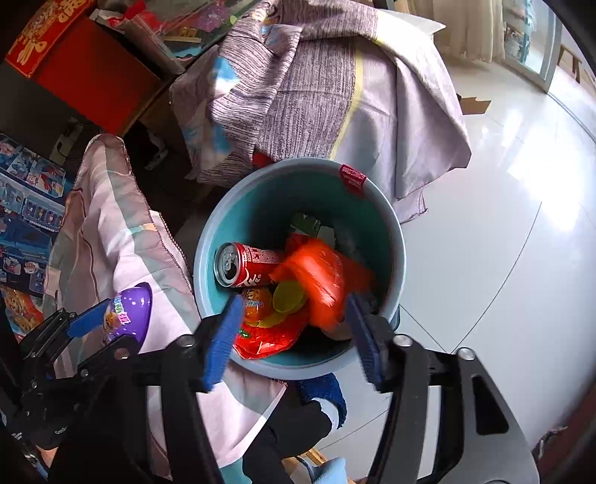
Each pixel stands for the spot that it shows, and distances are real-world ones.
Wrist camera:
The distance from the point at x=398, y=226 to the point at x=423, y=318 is 0.455 metres.
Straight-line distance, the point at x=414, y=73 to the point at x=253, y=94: 0.232 metres.
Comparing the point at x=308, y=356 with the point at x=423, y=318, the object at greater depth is the point at x=423, y=318.
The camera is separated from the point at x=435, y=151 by 0.374 metres.
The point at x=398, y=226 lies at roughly 0.187 metres from the camera.
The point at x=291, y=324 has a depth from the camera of 0.251 metres.
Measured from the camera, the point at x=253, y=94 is 0.230 metres away.
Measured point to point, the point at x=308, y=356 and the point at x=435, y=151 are 0.433 metres apart.
